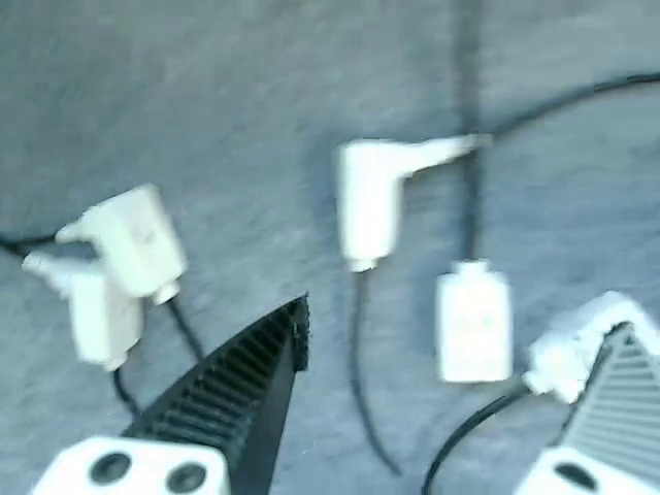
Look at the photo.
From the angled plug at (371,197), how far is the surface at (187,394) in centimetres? Approx. 13.1 cm.
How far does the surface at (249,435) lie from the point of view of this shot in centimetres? Approx. 8.8 cm.
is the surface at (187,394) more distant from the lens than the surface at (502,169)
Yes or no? No.
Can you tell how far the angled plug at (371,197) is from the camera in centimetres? Approx. 20.4 cm.
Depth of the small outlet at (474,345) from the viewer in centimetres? Approx. 22.1 cm.
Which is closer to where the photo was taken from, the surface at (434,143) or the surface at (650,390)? The surface at (650,390).
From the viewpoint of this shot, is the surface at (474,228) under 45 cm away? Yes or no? Yes.
